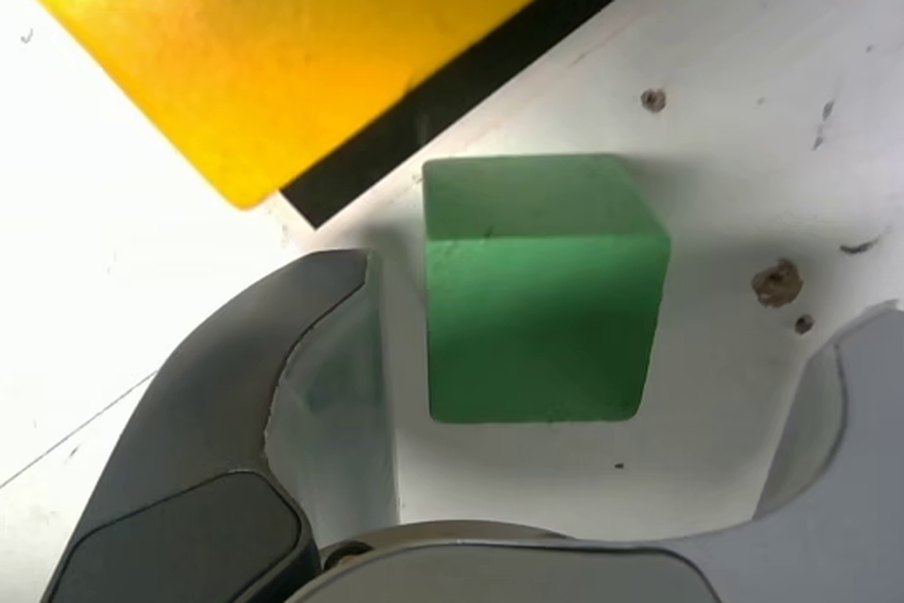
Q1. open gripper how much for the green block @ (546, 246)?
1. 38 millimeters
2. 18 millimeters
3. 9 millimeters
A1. 1.

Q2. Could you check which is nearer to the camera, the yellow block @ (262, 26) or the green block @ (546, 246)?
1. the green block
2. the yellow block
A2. 2.

